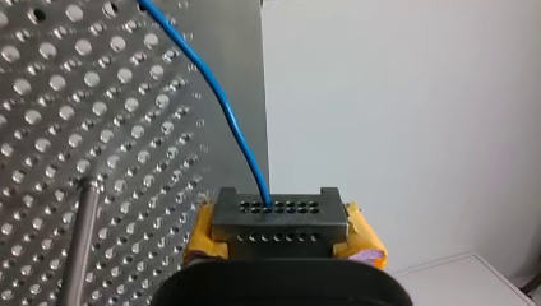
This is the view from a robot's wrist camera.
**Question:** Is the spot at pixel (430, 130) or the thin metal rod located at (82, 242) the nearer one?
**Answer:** That would be the thin metal rod located at (82, 242).

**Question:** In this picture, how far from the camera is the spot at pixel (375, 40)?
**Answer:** Estimated at 100.9 centimetres.

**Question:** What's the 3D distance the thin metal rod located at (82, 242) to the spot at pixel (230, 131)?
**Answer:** My estimate is 12.3 centimetres.

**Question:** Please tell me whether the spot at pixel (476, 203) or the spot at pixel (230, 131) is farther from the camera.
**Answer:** The spot at pixel (476, 203), it's more distant.

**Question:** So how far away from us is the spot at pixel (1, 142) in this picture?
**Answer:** The camera is 24.5 centimetres from the spot at pixel (1, 142).

